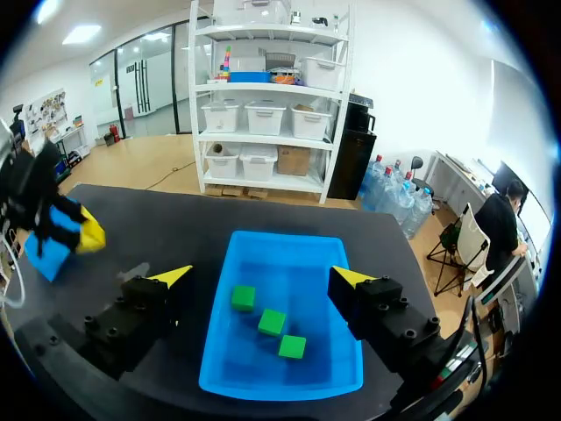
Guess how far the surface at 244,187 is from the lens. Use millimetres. 1739 millimetres
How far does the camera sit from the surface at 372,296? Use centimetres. 6.4 centimetres
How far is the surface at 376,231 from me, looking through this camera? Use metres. 0.387 metres
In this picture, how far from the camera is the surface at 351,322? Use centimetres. 7.2 centimetres
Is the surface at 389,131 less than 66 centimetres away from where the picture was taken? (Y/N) N
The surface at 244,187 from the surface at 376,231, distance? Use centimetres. 145.4 centimetres
